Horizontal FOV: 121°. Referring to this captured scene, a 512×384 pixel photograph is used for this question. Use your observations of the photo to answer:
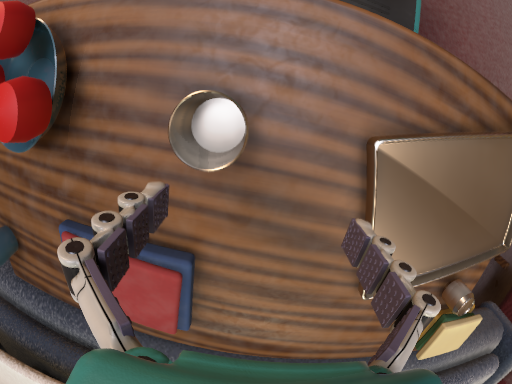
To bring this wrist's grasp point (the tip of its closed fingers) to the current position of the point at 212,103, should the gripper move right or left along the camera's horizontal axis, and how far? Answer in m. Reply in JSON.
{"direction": "left", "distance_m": 0.068}

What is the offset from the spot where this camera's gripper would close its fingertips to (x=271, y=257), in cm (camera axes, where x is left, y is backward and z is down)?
(-2.7, -30.1, 10.9)

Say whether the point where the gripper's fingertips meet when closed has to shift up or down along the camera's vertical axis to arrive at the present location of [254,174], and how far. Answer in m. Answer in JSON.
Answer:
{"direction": "up", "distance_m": 0.044}

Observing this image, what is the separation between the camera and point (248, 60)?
0.33 metres

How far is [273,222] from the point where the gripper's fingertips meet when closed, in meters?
0.28

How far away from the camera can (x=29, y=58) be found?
0.29 meters

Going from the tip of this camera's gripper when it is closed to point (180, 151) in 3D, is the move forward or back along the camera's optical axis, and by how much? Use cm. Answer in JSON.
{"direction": "forward", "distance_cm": 15.2}

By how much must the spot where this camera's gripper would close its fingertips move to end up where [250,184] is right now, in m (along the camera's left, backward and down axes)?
(0.012, -0.250, -0.028)

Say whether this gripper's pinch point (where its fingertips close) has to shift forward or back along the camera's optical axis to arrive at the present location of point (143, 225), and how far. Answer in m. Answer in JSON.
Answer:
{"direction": "back", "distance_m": 0.039}

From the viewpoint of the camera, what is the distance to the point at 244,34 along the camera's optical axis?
0.31 meters

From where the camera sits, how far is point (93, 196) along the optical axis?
413mm

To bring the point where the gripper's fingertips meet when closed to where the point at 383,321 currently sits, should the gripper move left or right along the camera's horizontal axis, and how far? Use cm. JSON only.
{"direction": "right", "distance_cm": 5.6}

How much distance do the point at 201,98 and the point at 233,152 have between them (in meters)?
0.09

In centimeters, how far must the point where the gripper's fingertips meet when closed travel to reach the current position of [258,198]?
25.9

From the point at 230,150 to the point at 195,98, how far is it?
0.10 metres

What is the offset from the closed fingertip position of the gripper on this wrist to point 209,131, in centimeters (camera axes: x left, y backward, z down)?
(7.4, -21.1, -10.8)

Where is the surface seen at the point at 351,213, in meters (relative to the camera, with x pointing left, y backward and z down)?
(-0.172, -0.415, 0.039)

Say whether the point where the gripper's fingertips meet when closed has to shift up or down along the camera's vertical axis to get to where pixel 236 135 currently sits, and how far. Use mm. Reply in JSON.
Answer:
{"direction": "up", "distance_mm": 102}

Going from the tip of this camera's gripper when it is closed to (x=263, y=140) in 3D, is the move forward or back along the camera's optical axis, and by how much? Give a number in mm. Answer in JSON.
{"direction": "forward", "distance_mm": 224}

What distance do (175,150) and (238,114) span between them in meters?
0.12
